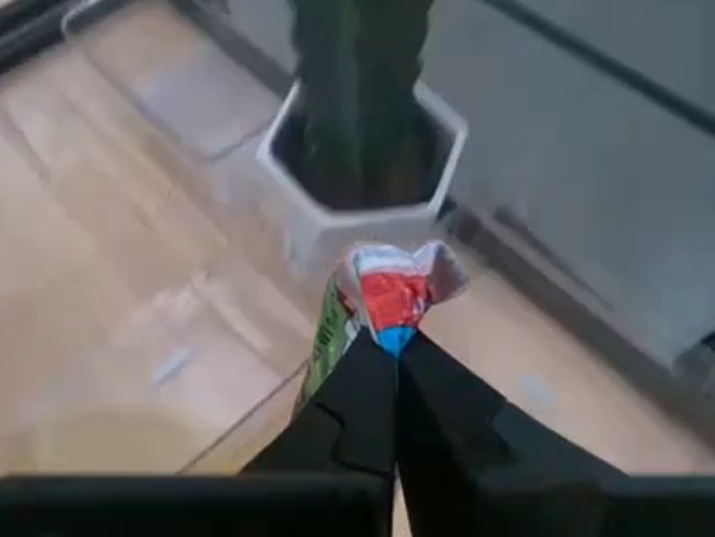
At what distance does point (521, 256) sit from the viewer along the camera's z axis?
1.654 feet

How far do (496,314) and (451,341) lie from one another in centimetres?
4.6

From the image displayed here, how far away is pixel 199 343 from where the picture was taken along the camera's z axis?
0.473m

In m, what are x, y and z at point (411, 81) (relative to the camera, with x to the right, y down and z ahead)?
(0.029, -0.102, 0.321)

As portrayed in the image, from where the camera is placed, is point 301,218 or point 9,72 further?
point 9,72

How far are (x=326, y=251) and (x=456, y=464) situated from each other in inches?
13.68

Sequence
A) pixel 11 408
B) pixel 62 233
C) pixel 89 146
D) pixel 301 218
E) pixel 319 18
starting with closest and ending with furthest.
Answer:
pixel 319 18 → pixel 301 218 → pixel 11 408 → pixel 62 233 → pixel 89 146

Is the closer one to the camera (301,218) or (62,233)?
(301,218)

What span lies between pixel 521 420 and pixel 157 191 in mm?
525

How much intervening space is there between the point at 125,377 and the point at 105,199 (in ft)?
0.597

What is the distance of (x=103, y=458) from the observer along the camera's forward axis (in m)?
0.425

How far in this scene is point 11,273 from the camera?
0.498 metres

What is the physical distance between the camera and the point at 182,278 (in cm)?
50.2

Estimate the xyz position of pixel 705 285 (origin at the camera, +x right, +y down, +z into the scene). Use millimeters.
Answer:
(365, 18, 630)

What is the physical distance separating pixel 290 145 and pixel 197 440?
0.759ft

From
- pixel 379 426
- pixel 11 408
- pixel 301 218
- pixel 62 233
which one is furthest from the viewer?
pixel 62 233

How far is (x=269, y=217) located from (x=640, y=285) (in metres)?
0.379

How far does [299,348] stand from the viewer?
475 mm

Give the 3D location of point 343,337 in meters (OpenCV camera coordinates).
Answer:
(-0.003, 0.013, 0.114)

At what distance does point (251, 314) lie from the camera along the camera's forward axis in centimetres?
48.7

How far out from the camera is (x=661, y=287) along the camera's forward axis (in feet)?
1.990

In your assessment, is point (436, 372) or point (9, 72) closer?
point (436, 372)

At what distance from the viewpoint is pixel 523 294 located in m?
0.502
